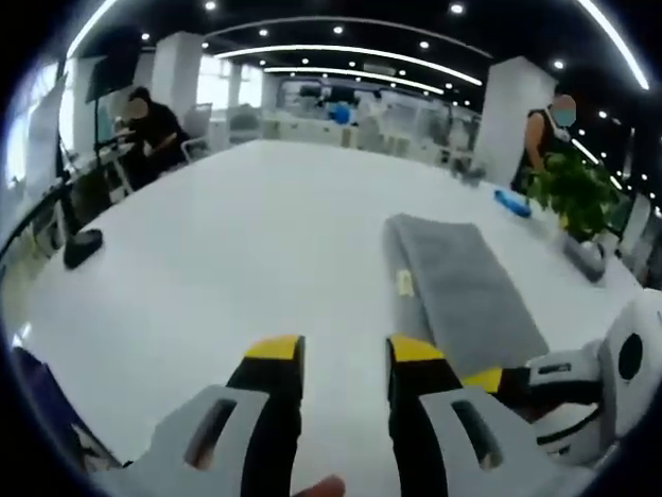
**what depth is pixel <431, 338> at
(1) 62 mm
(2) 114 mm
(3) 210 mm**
3

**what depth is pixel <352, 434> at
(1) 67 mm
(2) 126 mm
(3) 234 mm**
2

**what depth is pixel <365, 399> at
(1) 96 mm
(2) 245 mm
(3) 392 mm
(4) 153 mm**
4

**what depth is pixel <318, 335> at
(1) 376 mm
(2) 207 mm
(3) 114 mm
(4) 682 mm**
2

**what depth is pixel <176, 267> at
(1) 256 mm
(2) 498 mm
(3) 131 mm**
1

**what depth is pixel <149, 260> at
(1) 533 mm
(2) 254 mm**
2

